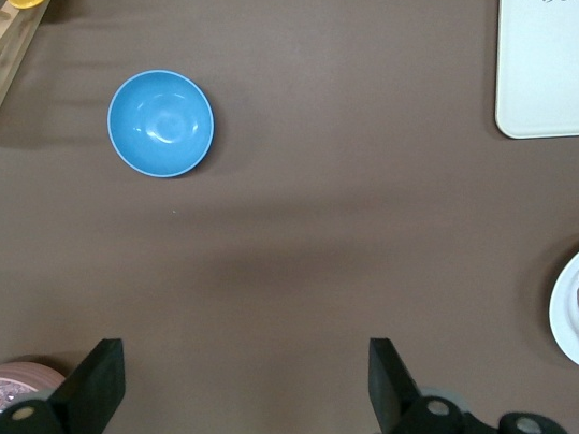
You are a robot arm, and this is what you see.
Going by the picture, should the blue bowl at [159, 111] be shifted left or right to make it less off-centre?
right
To drop the plate at [565, 317] out of the shot soonest, which way should the camera pan, right or left?
left
